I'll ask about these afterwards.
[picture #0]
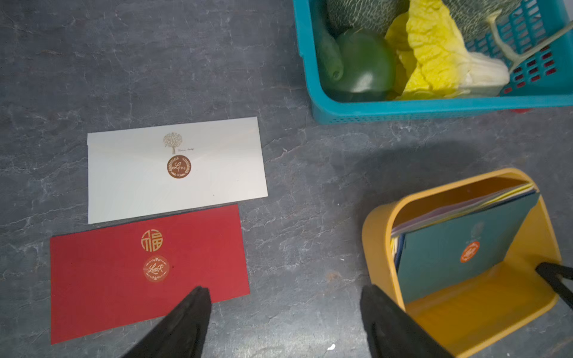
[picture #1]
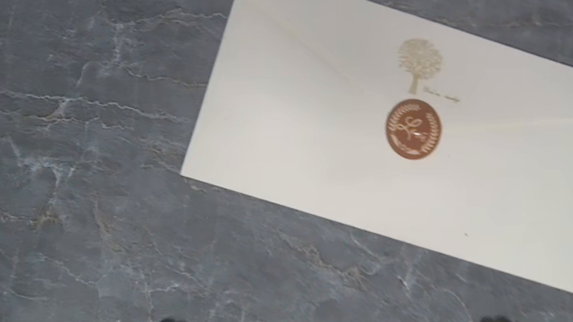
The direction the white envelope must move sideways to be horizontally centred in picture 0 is right.
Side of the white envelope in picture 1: right.
